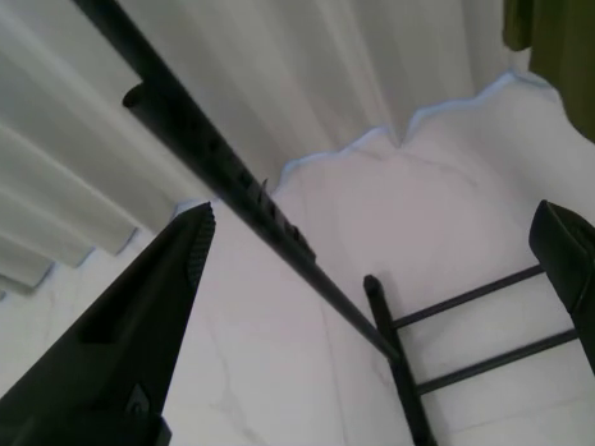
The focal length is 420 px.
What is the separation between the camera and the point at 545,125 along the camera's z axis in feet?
3.219

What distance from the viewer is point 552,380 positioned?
0.709m

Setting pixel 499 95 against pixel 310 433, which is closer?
pixel 310 433

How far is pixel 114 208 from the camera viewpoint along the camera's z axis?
4.017 feet

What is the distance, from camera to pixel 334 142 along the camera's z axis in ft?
3.972

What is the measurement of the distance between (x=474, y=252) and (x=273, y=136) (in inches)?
24.67

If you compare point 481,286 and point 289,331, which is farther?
point 289,331

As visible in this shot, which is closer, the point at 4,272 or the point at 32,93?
the point at 32,93

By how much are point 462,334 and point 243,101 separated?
76.3 centimetres

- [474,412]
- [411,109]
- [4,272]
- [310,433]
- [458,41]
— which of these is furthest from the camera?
[4,272]

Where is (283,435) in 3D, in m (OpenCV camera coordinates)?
(-0.028, 0.448, 0.873)

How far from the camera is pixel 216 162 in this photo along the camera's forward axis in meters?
0.353

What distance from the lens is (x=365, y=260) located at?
3.303 ft

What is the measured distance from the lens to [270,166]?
1.216 m

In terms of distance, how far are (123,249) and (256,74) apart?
729mm

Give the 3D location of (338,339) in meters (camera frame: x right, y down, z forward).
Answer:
(0.094, 0.263, 0.930)

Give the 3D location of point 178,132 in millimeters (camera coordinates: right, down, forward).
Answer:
(-88, -68, 319)

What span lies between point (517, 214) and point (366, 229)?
358 mm

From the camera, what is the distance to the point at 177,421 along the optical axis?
39.08 inches

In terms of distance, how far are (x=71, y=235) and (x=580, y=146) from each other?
1429 mm

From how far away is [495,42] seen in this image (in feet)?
3.293

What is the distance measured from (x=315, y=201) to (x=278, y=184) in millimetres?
145

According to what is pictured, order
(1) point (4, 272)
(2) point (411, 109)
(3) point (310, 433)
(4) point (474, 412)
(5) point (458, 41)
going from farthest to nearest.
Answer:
(1) point (4, 272)
(2) point (411, 109)
(5) point (458, 41)
(3) point (310, 433)
(4) point (474, 412)
